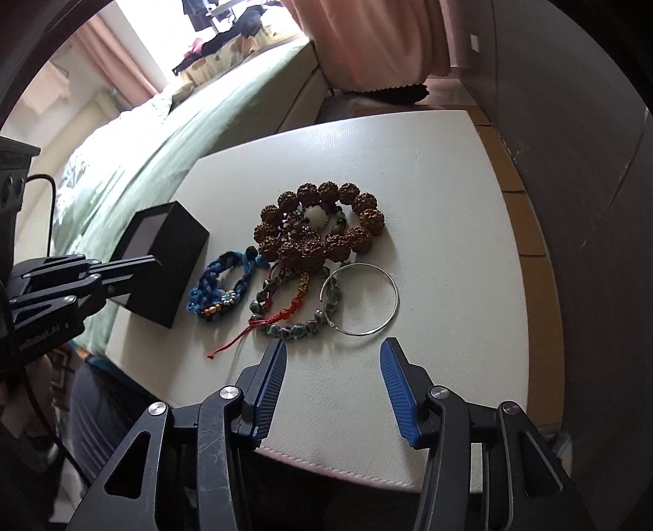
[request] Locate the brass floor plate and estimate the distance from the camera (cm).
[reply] not visible
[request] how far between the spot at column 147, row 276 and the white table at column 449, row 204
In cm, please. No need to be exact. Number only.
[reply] 26
